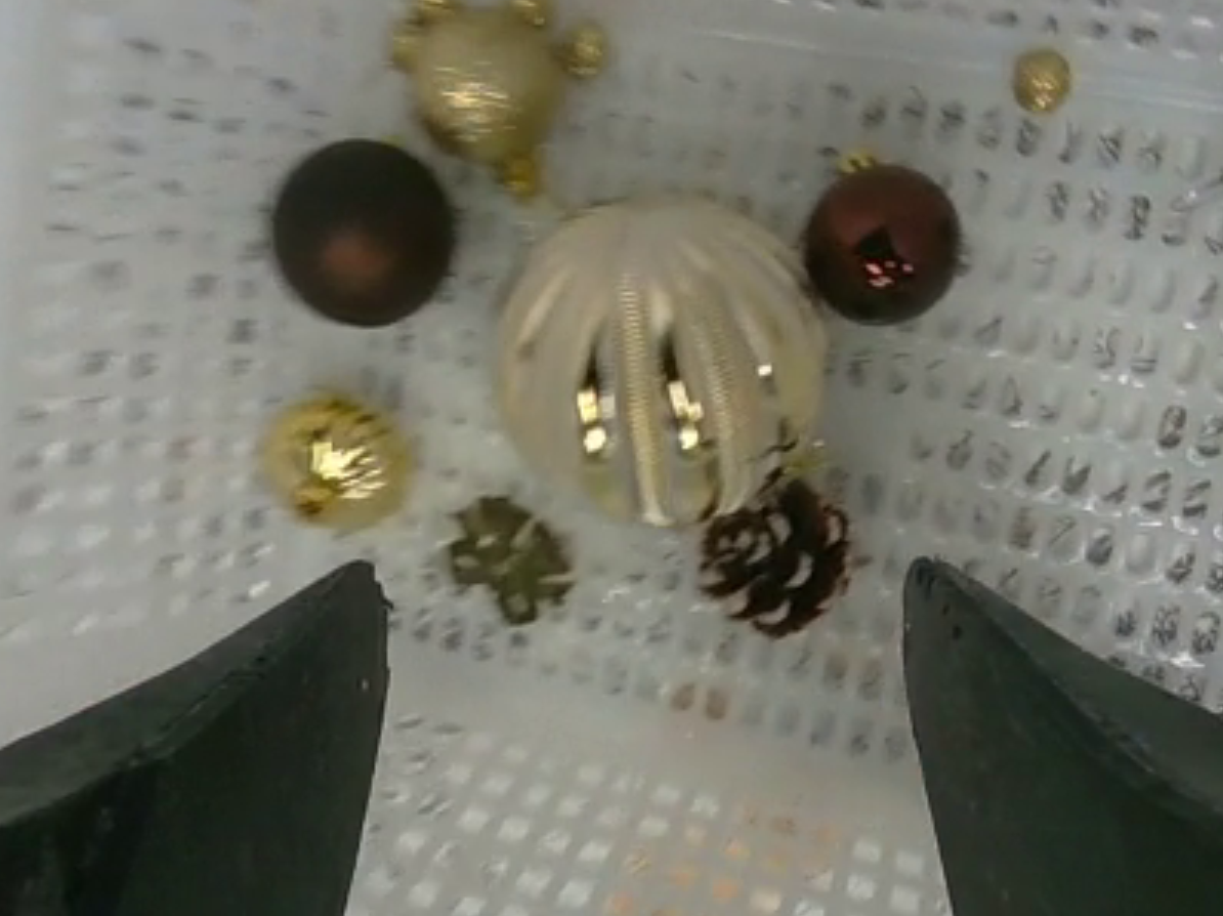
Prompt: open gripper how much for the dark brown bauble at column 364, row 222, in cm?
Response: 4

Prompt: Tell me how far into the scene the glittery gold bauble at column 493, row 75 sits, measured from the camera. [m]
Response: 0.29

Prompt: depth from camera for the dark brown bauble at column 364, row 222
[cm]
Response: 29

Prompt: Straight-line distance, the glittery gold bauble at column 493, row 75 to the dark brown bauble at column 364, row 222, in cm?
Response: 5

